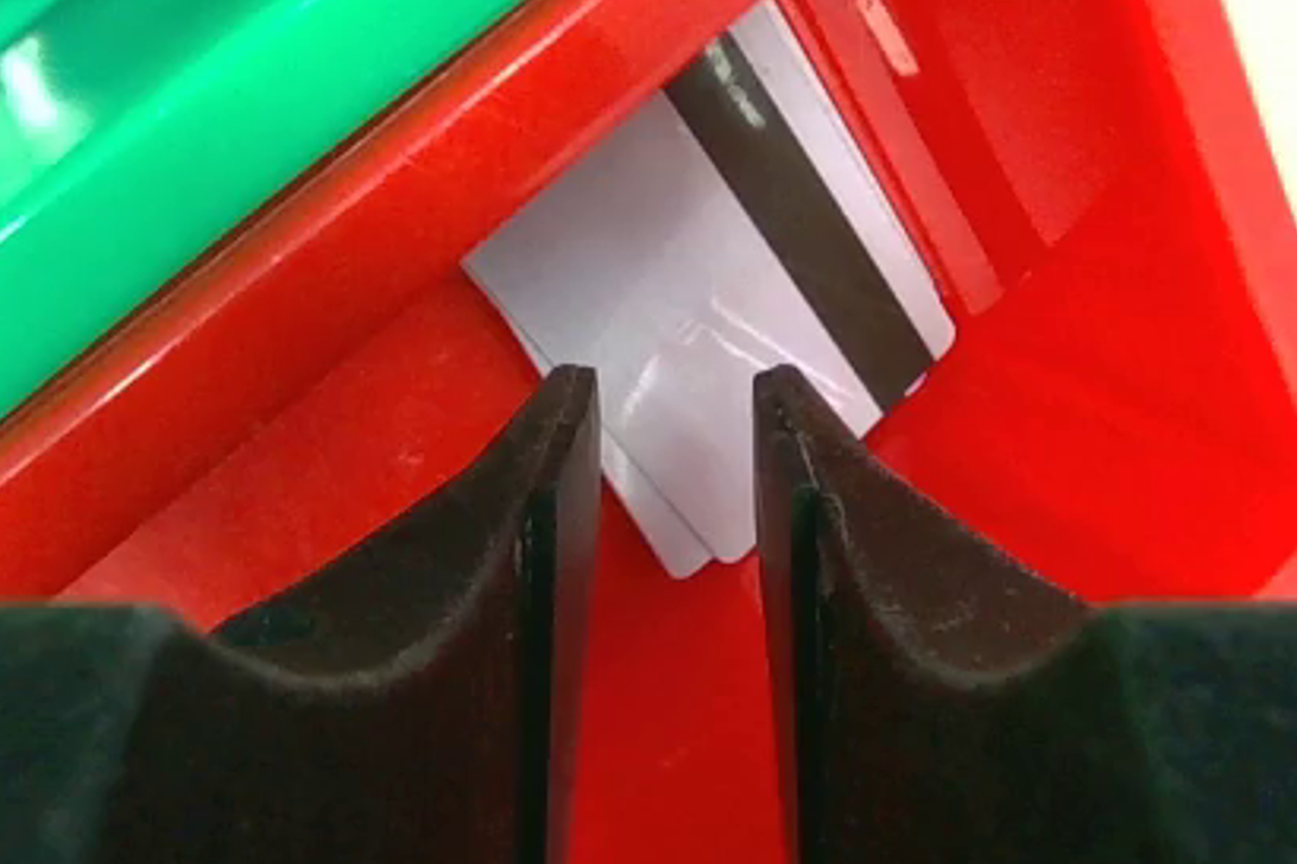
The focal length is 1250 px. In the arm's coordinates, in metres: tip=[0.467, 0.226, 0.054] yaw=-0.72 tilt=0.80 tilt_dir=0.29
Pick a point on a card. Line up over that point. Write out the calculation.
Card: at (665, 289)
Going straight down, the gripper lands at: (576, 327)
Error right in the picture ≈ 0.013 m
Error up in the picture ≈ 0.003 m
Picture right, in the arm's axes = (cos(yaw), sin(yaw)) = (cos(-0.72), sin(-0.72)) = (0.752, -0.659)
Picture up, in the arm's axes = (-sin(yaw), cos(yaw)) = (0.659, 0.752)
Move = error right · picture right + error up · picture up = 0.013 · (0.752, -0.659) + 0.003 · (0.659, 0.752) = (0.012, -0.006) m
Target = tip + move = (0.467, 0.226) + (0.012, -0.006) = (0.479, 0.220) m
Distance to move = √(0.012² + (-0.006)²) = 0.013 m
Already lined up (within 0.02 m)? 0.013 < 0.02, so yes
